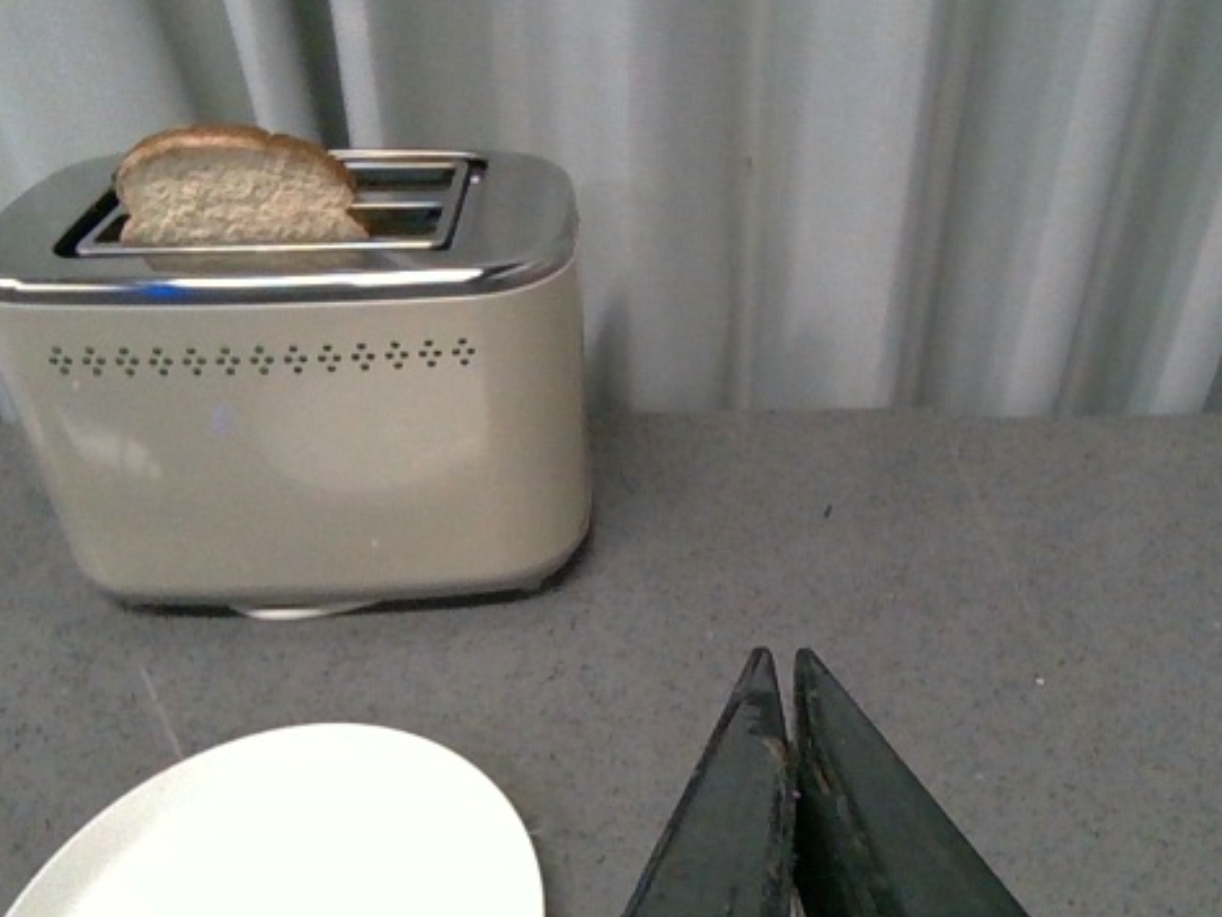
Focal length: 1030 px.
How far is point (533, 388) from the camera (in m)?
0.447
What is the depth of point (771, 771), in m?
0.079
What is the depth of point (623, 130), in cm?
57.6
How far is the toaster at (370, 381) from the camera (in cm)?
43.1
